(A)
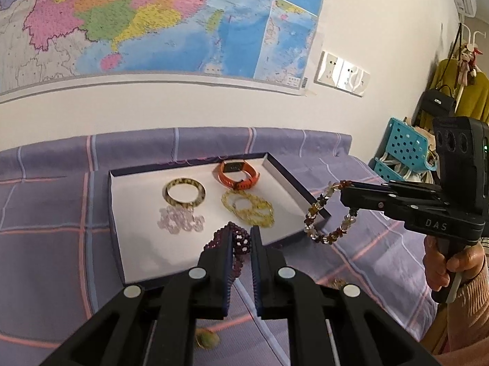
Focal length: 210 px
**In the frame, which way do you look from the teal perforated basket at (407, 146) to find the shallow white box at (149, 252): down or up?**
Down

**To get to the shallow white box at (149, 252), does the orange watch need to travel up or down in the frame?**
Down

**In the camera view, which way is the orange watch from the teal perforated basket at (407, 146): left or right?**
Left

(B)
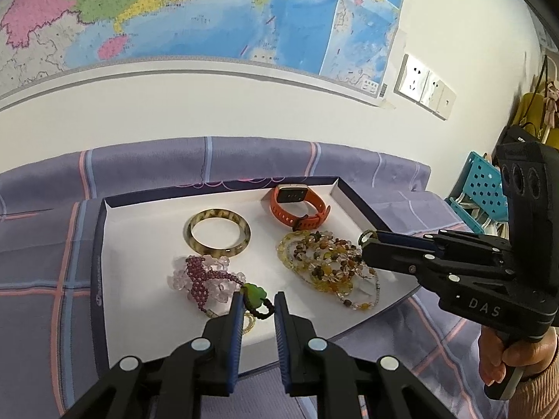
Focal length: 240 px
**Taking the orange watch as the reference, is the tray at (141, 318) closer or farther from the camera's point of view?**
Closer

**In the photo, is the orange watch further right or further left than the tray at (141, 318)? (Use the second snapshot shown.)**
Right

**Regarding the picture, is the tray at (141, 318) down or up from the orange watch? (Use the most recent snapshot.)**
Down

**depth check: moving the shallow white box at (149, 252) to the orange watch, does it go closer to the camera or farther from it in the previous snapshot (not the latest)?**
Farther

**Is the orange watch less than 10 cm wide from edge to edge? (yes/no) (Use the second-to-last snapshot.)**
Yes

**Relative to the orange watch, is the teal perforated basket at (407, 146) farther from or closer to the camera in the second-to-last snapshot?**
Farther

